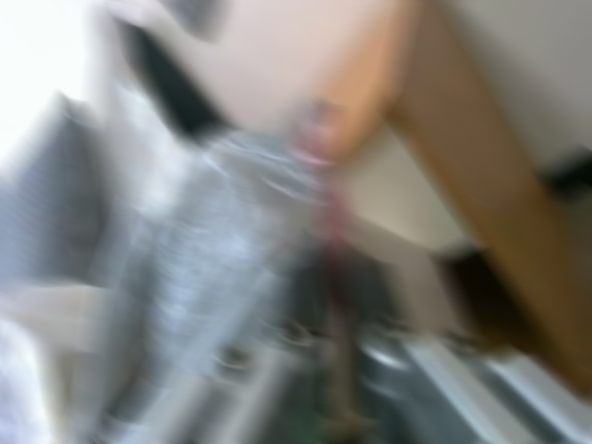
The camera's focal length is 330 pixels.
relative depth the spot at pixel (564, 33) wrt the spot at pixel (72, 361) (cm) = 12.6
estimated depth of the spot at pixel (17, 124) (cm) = 101.2
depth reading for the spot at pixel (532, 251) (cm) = 42.7
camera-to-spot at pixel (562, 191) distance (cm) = 62.1
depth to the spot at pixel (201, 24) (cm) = 69.7
